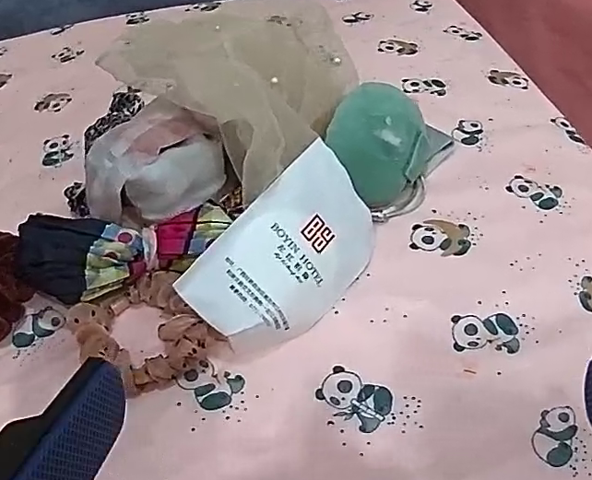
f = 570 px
What is the distance between the camera and the surface at (301, 427) (centimetres)? No need to be exact. Answer in JSON. -> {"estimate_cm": 25}
How far is the surface at (393, 377) from the surface at (513, 207) (centimetres)? No need to be exact. Answer in JSON. -> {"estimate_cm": 14}
Depth to the surface at (196, 422), please. Measure in centimetres. No need to be exact. Answer in JSON. -> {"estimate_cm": 25}
